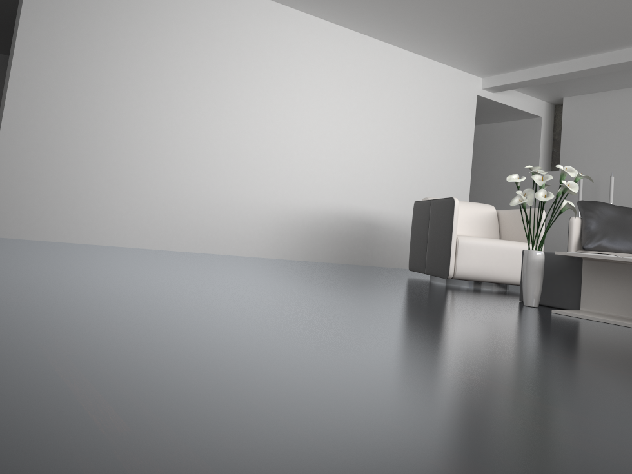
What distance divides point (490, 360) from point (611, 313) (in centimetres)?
191

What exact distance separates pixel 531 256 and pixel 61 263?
247 centimetres

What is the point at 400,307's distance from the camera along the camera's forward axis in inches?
96.4

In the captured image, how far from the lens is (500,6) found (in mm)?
4952

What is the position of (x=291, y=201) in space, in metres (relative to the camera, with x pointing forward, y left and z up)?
(5.62, 0.25, 0.35)

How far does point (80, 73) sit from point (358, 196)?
9.92 ft

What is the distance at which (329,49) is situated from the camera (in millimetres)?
5763

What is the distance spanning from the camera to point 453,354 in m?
1.50

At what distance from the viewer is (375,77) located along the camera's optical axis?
614cm

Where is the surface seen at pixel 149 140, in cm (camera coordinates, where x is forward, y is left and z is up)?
(477, 142, 82)

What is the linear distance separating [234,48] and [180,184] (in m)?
1.37

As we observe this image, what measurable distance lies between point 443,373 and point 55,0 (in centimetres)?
435

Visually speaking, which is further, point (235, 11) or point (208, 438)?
point (235, 11)

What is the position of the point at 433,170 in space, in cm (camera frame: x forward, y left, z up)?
(673, -139, 79)

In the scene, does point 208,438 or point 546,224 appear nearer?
point 208,438

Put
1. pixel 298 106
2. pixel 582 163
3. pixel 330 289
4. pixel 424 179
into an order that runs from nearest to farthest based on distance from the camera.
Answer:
1. pixel 330 289
2. pixel 298 106
3. pixel 424 179
4. pixel 582 163

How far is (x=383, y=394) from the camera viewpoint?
3.41 feet

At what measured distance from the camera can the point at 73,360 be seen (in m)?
1.03

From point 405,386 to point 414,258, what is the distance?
3.89 m

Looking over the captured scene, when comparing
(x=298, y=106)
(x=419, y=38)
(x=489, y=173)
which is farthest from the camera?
(x=489, y=173)

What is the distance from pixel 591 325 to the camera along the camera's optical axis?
257 centimetres

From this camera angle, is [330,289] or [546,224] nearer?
[330,289]

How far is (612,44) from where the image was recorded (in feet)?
18.4
